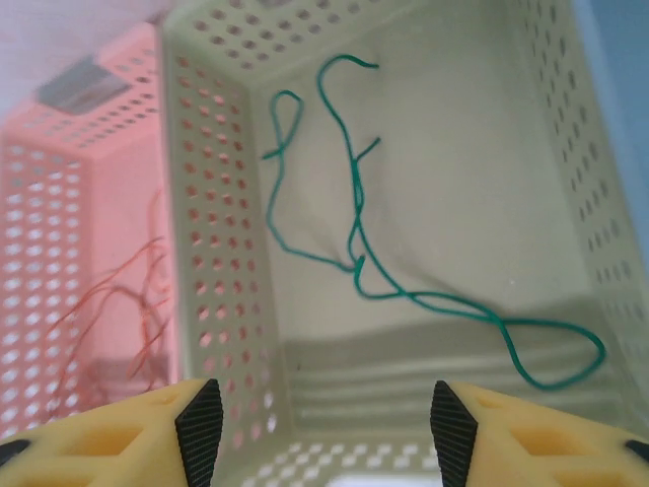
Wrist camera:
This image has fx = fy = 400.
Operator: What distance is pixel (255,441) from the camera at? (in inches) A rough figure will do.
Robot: approx. 9 inches
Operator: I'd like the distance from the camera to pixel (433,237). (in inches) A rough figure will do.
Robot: approx. 9 inches
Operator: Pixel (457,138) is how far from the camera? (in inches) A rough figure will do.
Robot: approx. 9 inches
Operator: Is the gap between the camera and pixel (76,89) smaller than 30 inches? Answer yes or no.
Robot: yes
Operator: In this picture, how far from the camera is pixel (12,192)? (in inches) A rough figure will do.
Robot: approx. 14 inches
